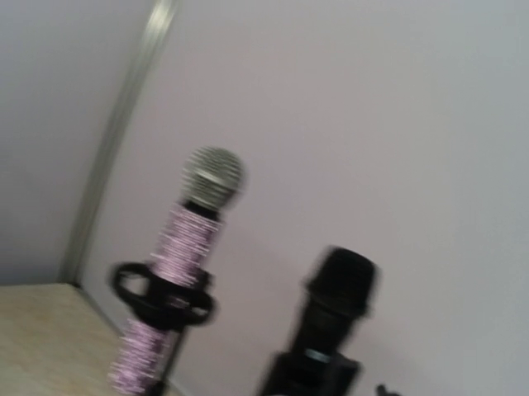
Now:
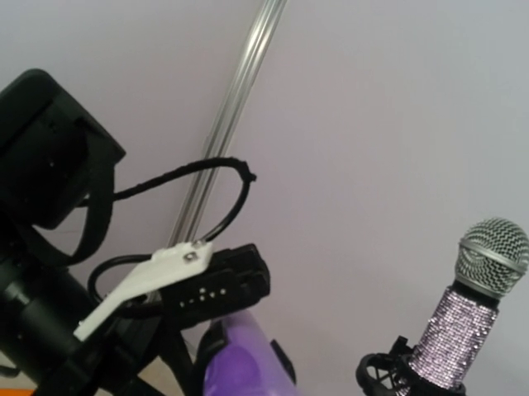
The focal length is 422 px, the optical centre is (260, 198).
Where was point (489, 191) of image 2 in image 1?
[332, 159]
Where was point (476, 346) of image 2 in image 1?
[197, 249]
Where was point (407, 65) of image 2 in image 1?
[273, 51]
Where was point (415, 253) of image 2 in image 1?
[269, 215]
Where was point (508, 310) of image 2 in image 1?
hidden
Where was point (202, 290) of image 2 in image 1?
moved
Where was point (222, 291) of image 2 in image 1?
moved
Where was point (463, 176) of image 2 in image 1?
[311, 146]
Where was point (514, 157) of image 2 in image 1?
[355, 128]
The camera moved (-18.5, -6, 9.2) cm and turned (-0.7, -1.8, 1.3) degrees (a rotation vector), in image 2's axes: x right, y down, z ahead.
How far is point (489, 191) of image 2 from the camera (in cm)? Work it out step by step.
Match in image 1: (332, 159)
Lens distortion: too large to triangulate
Depth ≈ 53.1 cm
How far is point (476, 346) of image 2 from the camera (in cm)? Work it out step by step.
Match in image 1: (197, 249)
Lens distortion: too large to triangulate
Depth ≈ 25.5 cm
